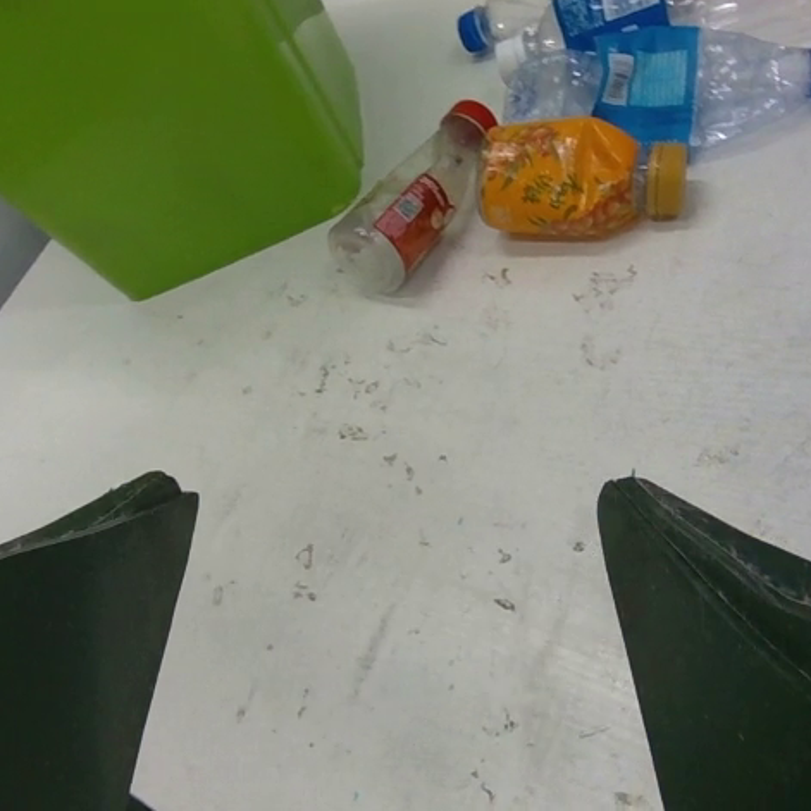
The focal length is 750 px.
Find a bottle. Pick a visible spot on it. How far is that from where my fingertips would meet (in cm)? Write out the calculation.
Where the fingertips would meet: pixel (392, 488), depth ≈ 14.9 cm
Bottle: pixel (384, 235), depth ≈ 45.5 cm
Ahead = object depth - fingertip depth = 45.5 - 14.9 = 30.6 cm
Right of the fingertips ≈ -1.1 cm
Down from the fingertips ≈ -11.6 cm
Distance = sqrt(ahead^2 + right^2 + down^2) = sqrt(30.6^2 + (-1.1)^2 + (-11.6)^2) = 32.7 cm
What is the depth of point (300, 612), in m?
0.404
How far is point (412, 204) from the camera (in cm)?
46.5
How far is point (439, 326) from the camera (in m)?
0.471
